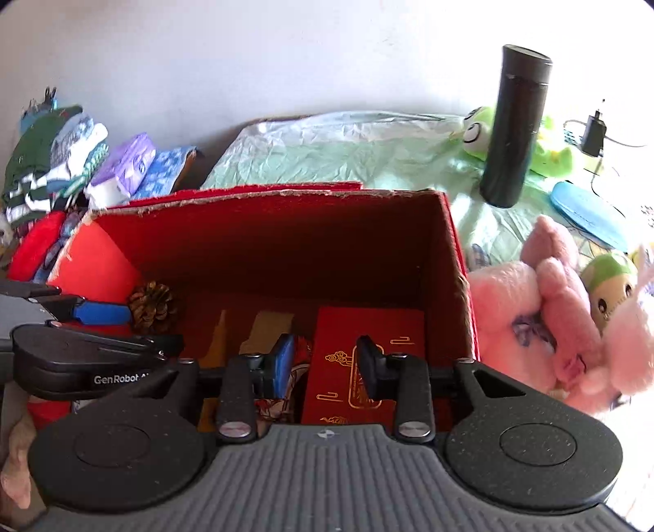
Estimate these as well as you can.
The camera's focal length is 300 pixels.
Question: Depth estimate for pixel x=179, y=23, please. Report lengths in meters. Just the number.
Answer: 0.400

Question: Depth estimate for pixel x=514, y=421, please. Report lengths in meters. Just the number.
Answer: 0.052

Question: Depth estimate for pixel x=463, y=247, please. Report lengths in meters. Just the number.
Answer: 0.312

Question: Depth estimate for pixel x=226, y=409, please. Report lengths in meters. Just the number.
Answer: 0.062

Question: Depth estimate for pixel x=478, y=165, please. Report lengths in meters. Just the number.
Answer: 0.402

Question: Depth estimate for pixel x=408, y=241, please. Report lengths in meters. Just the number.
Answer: 0.214

